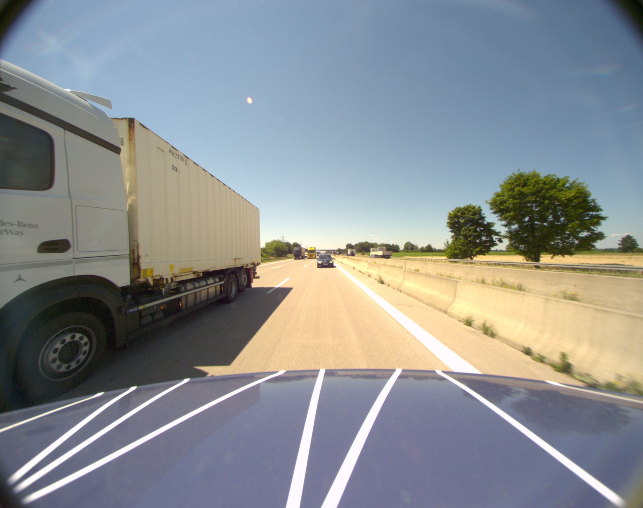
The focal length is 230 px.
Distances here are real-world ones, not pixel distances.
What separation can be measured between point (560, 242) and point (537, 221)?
447cm

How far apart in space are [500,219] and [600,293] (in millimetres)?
31173

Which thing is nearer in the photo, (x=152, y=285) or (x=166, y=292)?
(x=152, y=285)

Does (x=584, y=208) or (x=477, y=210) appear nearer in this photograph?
(x=584, y=208)

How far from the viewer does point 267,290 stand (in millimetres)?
10519

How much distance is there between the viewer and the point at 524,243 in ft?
91.8

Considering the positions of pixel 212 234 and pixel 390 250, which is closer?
pixel 212 234

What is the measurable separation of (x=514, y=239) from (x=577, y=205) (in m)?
6.83

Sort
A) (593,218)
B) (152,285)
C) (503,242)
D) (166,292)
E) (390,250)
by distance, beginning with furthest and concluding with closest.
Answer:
(390,250)
(503,242)
(593,218)
(166,292)
(152,285)

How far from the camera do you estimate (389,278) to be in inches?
419

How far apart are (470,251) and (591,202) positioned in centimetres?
1508

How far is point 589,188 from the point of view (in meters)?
23.3

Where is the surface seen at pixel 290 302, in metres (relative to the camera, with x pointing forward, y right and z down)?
(7.91, -1.11, 1.60)

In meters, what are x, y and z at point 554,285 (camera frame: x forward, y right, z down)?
(5.14, 5.28, 0.65)

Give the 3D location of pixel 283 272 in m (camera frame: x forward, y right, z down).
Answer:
(20.53, -3.58, 1.46)

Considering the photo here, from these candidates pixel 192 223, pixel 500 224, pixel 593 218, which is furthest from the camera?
pixel 500 224

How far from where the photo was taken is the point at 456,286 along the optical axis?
28.0 feet

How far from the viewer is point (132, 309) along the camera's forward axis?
3716 millimetres

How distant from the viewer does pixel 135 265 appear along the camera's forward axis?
12.4 ft

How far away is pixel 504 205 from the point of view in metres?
27.6

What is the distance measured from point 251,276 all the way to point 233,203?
3.31 m

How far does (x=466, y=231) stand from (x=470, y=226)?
4.09 feet

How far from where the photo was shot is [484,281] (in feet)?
24.1
